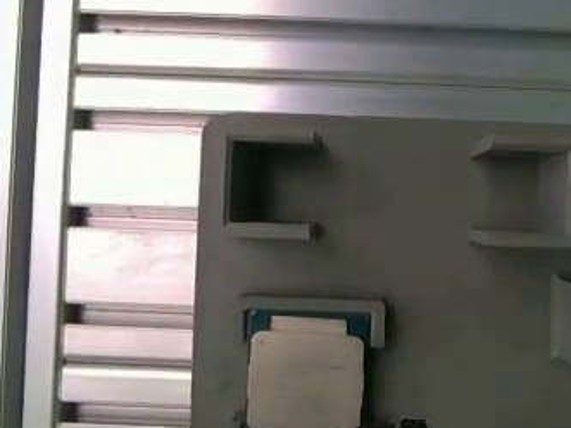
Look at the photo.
* **depth to the cpu @ [304, 382] (mm):** 260
* **point [416, 151] distance from viewpoint (mm):** 270
* **estimated depth of point [504, 194] (mm):** 266
* **point [359, 399] observed depth (mm):** 259
